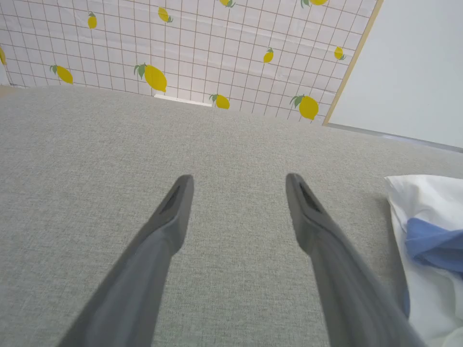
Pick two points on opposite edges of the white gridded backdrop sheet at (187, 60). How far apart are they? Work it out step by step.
Physical span ≈ 125.8 cm
Edges: (6, 60), (350, 60)
Span in pixels = 350 − 6 = 344 px
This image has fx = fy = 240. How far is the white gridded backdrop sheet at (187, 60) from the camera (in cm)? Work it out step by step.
Depth = focal length × physical span / span in pixels = 240 × 125.8 / 344 = 87.8 cm
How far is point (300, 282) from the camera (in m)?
0.189
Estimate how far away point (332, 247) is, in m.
0.079
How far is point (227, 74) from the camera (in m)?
0.866
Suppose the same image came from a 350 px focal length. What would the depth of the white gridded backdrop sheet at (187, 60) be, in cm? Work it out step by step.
Depth = focal length × physical span / span in pixels = 350 × 125.8 / 344 = 128.0 cm
